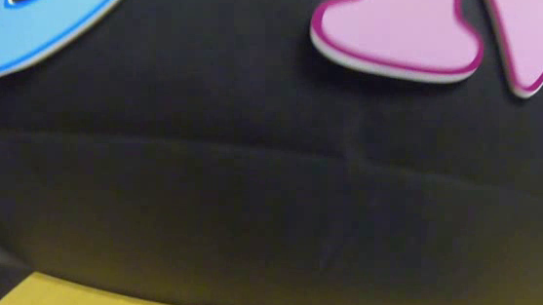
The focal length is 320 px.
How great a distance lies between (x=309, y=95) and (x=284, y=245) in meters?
0.147

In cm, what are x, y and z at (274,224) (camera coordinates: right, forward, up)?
(0.2, 25.4, -6.8)

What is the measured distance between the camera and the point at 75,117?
0.747 ft

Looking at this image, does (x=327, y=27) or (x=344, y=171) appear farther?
(x=344, y=171)

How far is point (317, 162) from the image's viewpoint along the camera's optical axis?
228 mm

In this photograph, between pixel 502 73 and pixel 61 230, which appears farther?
pixel 61 230

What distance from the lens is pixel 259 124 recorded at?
22.1 centimetres

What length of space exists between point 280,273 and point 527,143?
0.880ft

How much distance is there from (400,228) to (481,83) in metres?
0.154

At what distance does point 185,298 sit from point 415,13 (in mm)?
392

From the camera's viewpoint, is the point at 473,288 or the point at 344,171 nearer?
the point at 344,171

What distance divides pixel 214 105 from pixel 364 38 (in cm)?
11.3

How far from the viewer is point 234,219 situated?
0.839ft

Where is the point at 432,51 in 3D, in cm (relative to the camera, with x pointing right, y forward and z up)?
(10.4, 18.6, 8.6)

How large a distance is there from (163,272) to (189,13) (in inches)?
10.96

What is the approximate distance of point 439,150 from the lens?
0.212 meters

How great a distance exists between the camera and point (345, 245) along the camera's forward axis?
0.839 ft

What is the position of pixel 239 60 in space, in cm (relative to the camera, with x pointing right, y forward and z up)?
(-2.3, 20.5, 7.1)

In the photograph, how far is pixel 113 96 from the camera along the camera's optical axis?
22.0 centimetres

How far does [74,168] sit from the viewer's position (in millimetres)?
248

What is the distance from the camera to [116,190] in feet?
0.834
